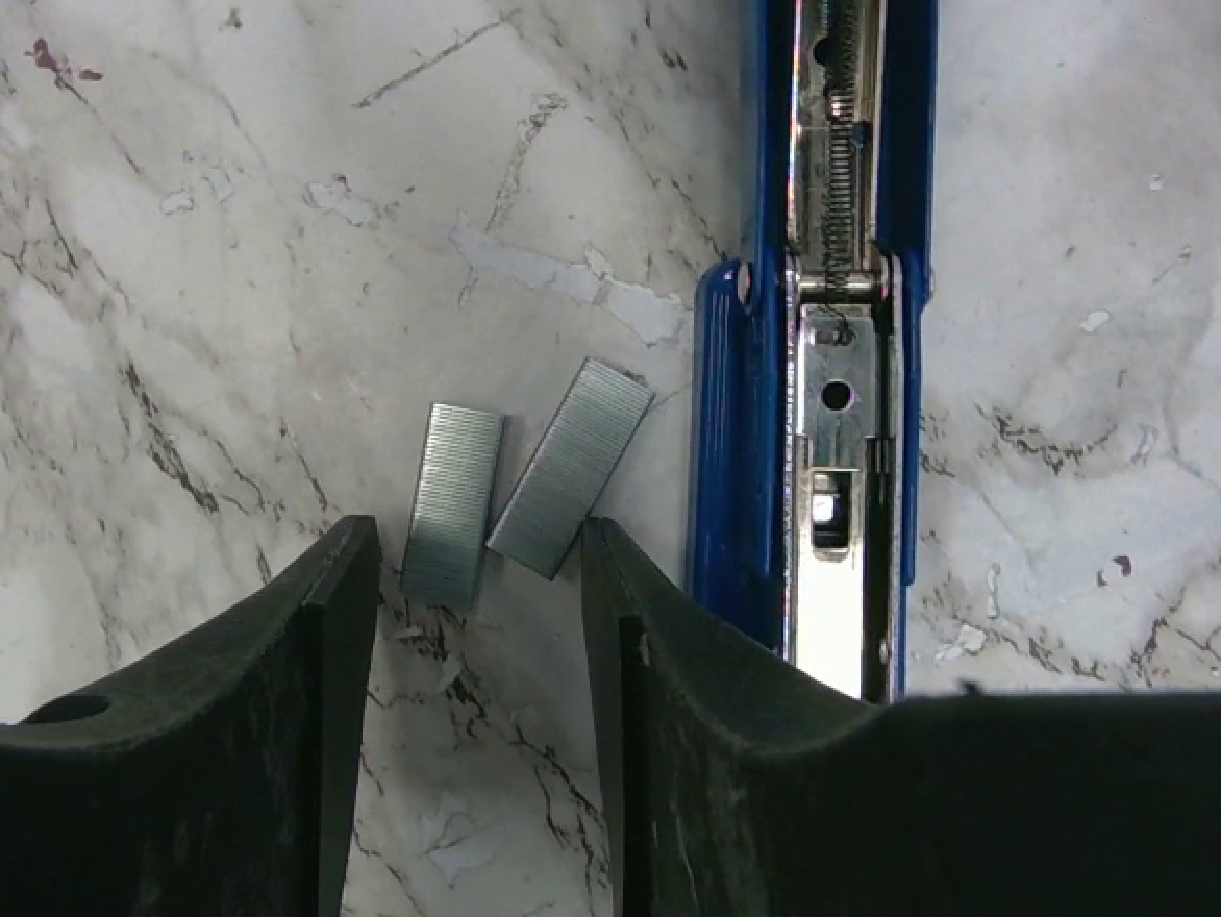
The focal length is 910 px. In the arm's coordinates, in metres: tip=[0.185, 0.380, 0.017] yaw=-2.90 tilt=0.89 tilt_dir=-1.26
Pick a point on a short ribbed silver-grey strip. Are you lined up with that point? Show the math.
Short ribbed silver-grey strip: at (605, 401)
Spot straight below the gripper: (487, 533)
Offset right in the image ≈ 0.020 m
Offset up in the image ≈ 0.022 m
Image right, in the arm's axes = (cos(yaw), sin(yaw)) = (cos(-2.90), sin(-2.90)) = (-0.971, -0.239)
Image up, in the arm's axes = (-sin(yaw), cos(yaw)) = (0.239, -0.971)
Move = offset right × image right + offset up × image up = 0.020 × (-0.971, -0.239) + 0.022 × (0.239, -0.971) = (-0.014, -0.026) m
Goal = tip + move = (0.185, 0.380) + (-0.014, -0.026) = (0.171, 0.354) m
Distance to move = √((-0.014)² + (-0.026)²) = 0.030 m
Lined up (within 0.02 m)? 0.030 ≥ 0.02, so no
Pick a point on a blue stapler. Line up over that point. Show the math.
Blue stapler: at (807, 307)
Spot straight below the gripper: (487, 533)
Offset right in the image ≈ 0.047 m
Offset up in the image ≈ 0.034 m
Image right, in the arm's axes = (cos(yaw), sin(yaw)) = (cos(-2.90), sin(-2.90)) = (-0.971, -0.239)
Image up, in the arm's axes = (-sin(yaw), cos(yaw)) = (0.239, -0.971)
Move = offset right × image right + offset up × image up = 0.047 × (-0.971, -0.239) + 0.034 × (0.239, -0.971) = (-0.038, -0.044) m
Goal = tip + move = (0.185, 0.380) + (-0.038, -0.044) = (0.147, 0.336) m
Distance to move = √((-0.038)² + (-0.044)²) = 0.058 m
Lined up before the move (within 0.02 m)? 0.058 ≥ 0.02, so no
